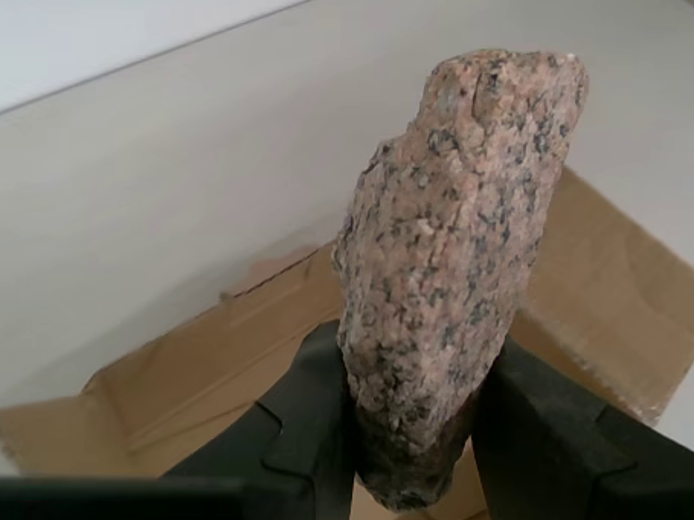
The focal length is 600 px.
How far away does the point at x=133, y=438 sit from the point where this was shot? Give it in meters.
Around 0.385 m
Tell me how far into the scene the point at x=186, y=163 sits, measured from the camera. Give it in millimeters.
Around 521 mm
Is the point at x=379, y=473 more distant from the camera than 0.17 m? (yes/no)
No
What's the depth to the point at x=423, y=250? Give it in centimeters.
Around 6.9 cm
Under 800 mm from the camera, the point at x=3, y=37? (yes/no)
Yes
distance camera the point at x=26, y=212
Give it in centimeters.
Around 46.7 cm
